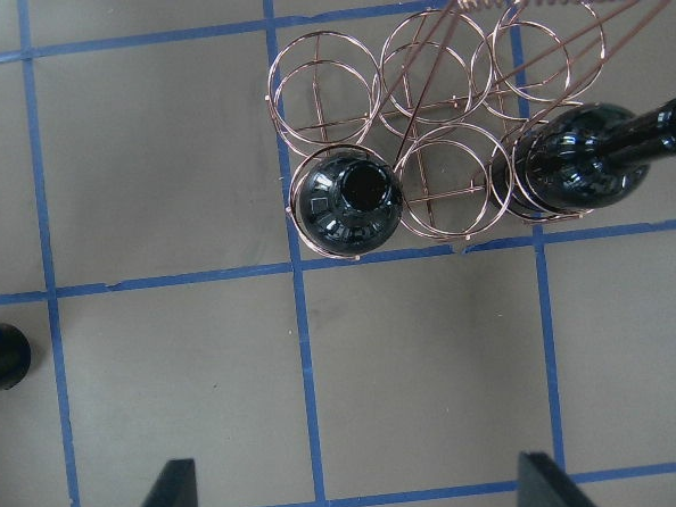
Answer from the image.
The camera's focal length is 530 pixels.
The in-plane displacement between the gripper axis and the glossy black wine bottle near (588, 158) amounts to 16.5 centimeters to the right and 11.6 centimeters up.
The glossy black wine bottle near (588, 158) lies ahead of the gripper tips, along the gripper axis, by 19.0 centimeters.
